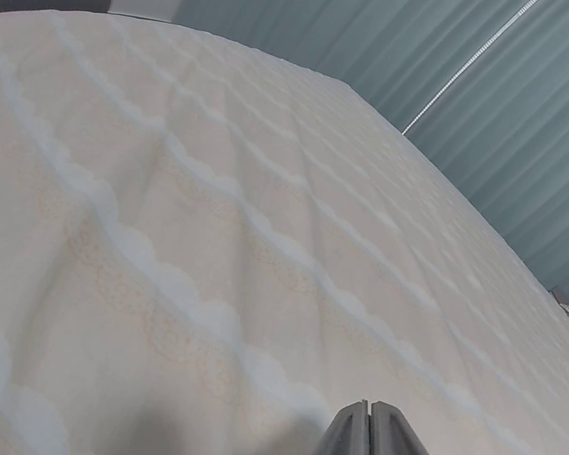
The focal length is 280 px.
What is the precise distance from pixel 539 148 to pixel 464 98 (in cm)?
45.7

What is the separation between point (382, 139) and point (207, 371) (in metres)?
0.661

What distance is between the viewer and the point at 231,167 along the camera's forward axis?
0.219 metres

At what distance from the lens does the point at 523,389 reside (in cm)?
20.5

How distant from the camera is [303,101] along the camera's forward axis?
0.473 m

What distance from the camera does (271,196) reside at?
0.715ft

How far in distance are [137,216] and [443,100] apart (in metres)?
1.448

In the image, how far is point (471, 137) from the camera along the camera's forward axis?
3.754 feet

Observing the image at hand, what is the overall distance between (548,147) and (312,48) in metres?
1.328

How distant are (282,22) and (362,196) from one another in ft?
5.202

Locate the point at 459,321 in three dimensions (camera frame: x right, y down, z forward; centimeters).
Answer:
(17.7, 9.6, 23.6)

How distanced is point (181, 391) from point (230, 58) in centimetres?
47.8

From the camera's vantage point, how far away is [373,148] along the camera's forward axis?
20.36 inches

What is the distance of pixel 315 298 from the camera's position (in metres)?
0.165

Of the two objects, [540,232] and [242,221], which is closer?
[242,221]

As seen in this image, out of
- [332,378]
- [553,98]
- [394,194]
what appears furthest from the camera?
[553,98]

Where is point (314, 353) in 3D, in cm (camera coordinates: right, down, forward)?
(1.3, 6.5, 13.6)

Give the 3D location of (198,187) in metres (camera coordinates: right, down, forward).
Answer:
(-0.055, -0.026, 0.184)

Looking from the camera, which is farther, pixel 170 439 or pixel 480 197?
pixel 480 197

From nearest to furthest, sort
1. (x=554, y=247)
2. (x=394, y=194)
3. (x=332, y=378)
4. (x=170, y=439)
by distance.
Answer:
(x=170, y=439)
(x=332, y=378)
(x=394, y=194)
(x=554, y=247)

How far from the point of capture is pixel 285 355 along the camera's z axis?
0.419ft

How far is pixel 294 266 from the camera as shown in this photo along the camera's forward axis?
0.176m

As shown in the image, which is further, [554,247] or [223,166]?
[554,247]
